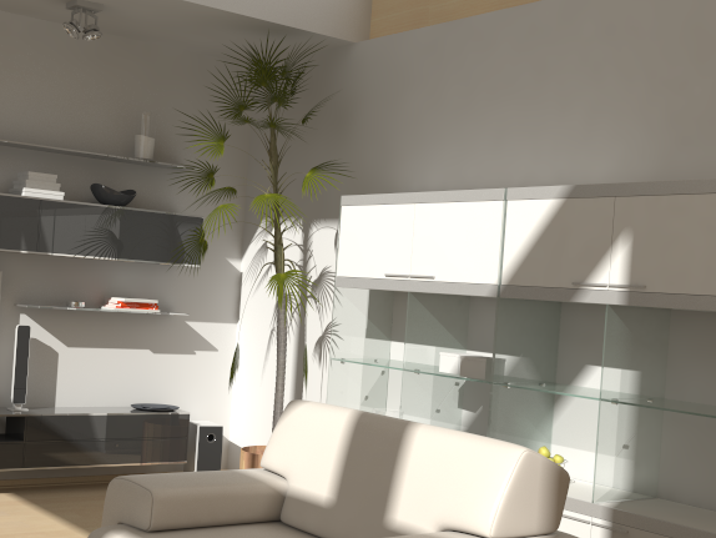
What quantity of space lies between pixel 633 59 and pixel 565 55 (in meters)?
0.40

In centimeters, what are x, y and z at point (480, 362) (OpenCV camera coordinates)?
(55, 42, 494)

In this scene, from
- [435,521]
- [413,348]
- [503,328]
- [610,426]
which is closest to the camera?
[435,521]

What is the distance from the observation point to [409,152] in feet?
19.6

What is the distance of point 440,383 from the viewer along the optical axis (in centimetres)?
541

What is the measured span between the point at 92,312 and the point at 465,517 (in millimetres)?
4014

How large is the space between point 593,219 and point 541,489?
1505 mm

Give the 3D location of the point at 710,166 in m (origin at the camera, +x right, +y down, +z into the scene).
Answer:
(1.42, -0.41, 4.44)

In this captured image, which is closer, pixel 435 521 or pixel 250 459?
pixel 435 521

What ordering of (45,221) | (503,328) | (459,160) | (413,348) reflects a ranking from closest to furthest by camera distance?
(503,328) < (413,348) < (459,160) < (45,221)

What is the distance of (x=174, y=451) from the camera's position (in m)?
6.69

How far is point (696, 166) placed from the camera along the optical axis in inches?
177

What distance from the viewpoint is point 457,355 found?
5120 millimetres

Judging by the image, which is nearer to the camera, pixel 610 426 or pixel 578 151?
pixel 610 426

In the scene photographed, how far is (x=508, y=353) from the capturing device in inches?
190

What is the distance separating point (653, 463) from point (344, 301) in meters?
1.93

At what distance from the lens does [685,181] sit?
4.06m

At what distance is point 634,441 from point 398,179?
2193 mm

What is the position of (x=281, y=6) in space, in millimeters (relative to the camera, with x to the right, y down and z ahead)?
(-420, -1435, 6132)

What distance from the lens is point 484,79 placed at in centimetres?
555

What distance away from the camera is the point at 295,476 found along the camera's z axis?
12.7 feet

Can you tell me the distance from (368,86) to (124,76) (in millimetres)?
1550
